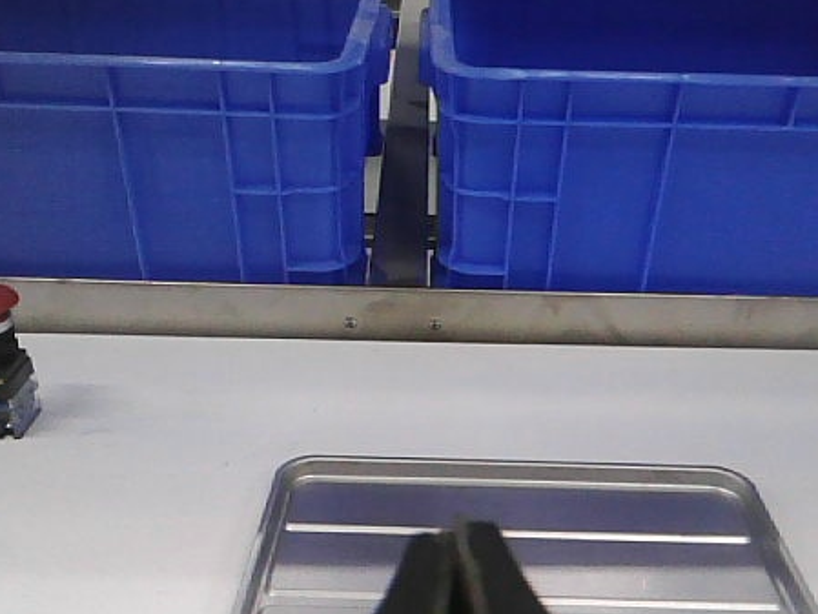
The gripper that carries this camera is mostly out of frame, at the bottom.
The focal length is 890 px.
Input: What is the lateral distance, with direction, from the gripper tips to the tray at x=660, y=563? [mm] Answer in JSON. Positive means right.
Output: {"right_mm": 94}
Input: Distance from the jaw tips to the tray at x=660, y=563 along the approach axis? [mm] Answer in JSON.
Output: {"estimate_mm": 246}
